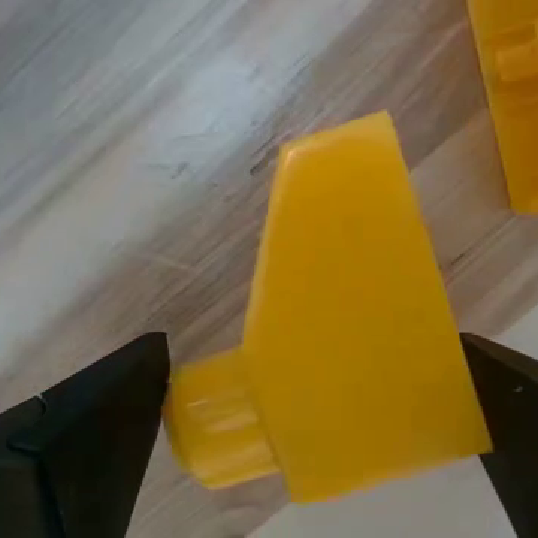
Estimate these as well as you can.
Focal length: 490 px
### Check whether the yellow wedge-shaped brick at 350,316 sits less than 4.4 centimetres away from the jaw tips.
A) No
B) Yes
B)

